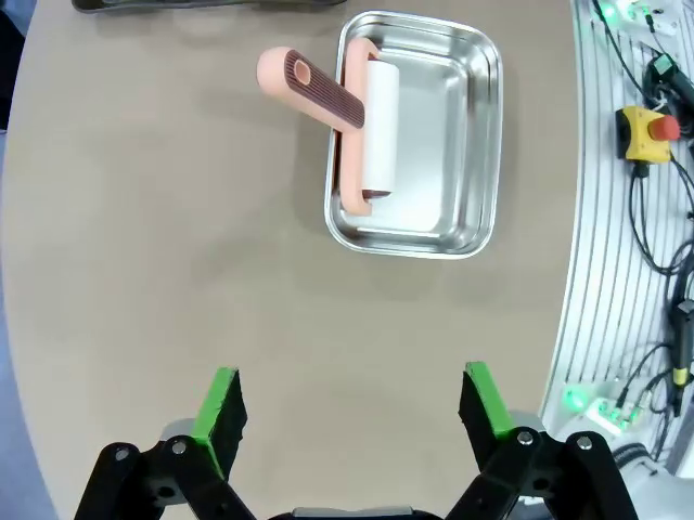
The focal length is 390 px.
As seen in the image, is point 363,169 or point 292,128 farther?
point 292,128

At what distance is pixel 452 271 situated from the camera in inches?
13.55

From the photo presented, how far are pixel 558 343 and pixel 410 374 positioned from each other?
1.015 ft

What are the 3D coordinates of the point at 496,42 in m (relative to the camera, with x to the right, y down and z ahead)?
(0.143, -0.213, 0.316)

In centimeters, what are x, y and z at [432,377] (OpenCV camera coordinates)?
(8.1, 10.6, 35.7)

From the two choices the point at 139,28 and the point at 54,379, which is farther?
the point at 54,379

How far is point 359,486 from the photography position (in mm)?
370

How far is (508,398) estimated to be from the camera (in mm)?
368

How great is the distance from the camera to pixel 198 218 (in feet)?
1.052

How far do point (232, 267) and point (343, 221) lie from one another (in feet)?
0.337

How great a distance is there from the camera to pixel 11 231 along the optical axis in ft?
1.000

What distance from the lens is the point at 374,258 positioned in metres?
0.337

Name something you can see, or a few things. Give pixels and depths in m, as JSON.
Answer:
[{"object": "steel pan", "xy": [451, 141], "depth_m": 0.326}, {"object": "pink-handled roller", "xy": [315, 87], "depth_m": 0.186}]

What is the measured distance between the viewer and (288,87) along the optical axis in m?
0.165

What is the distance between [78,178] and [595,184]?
2.135ft

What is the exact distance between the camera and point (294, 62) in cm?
16.2

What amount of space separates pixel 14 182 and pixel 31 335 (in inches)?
6.41

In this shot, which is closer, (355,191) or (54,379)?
(355,191)
